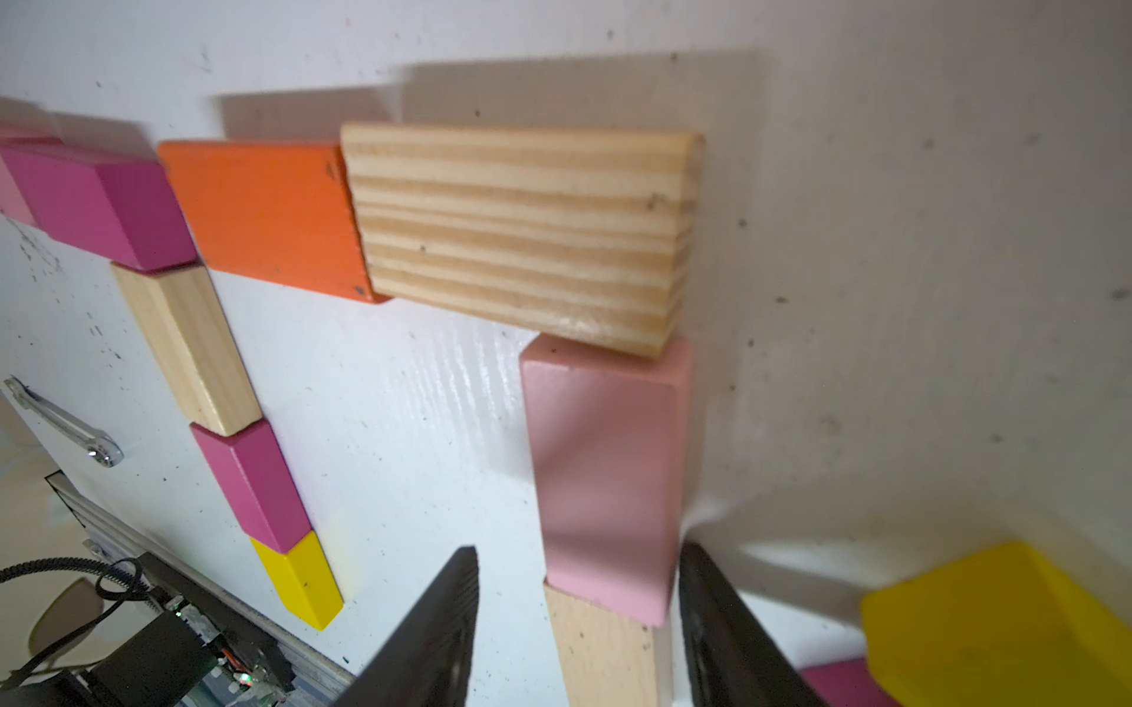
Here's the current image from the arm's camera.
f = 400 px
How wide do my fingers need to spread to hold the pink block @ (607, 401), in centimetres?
Just about 2.8cm.
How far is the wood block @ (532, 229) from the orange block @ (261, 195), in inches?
Estimated: 2.5in.
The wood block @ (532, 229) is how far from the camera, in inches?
I'd say 2.4in.
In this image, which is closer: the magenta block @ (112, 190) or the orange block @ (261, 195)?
The orange block is the nearer one.
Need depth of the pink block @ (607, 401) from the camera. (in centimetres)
That's 6.6cm.
